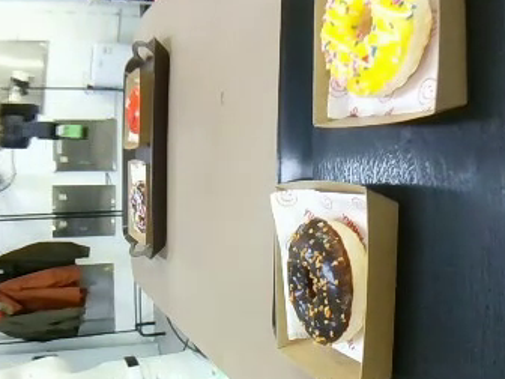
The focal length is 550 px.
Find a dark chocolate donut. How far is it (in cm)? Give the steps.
Position in the image: (317, 263)
Edges: (320, 218), (320, 343)
Span in the image = 343 − 218 = 125 px
Actual span ≈ 9.2 cm
Depth = focal length × actual span ÷ span in the image = 550 × 9.2 ÷ 125 = 40.5 cm
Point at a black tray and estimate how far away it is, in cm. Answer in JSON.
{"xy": [478, 178], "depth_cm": 29.2}
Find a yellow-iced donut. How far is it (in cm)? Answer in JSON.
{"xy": [377, 20], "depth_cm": 30.6}
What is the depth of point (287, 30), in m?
0.442
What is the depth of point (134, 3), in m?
4.114
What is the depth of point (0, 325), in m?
3.844
